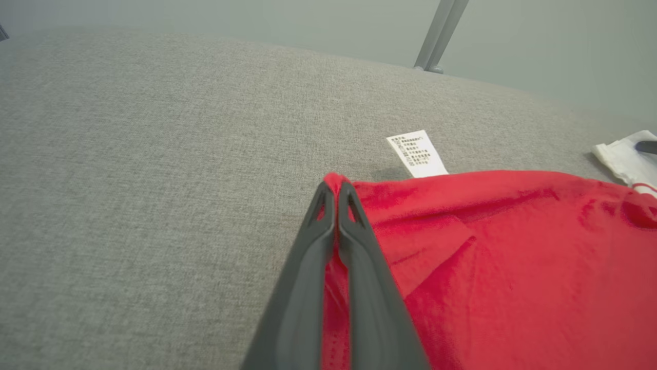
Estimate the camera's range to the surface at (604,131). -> 26.6 centimeters
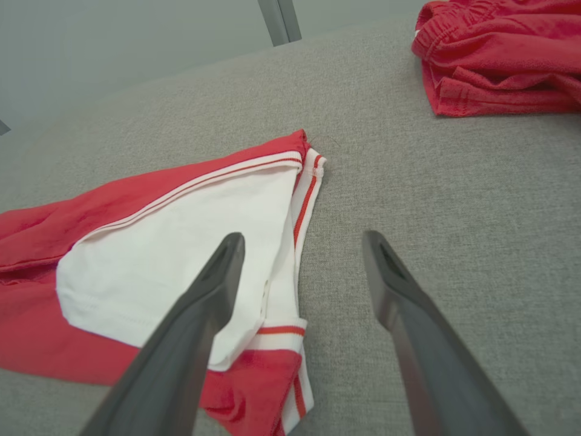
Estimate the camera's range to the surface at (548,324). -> 12.1 centimeters
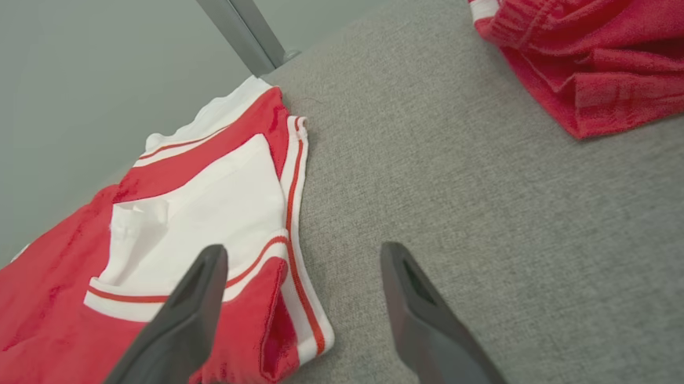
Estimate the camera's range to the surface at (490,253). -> 14.5 centimeters
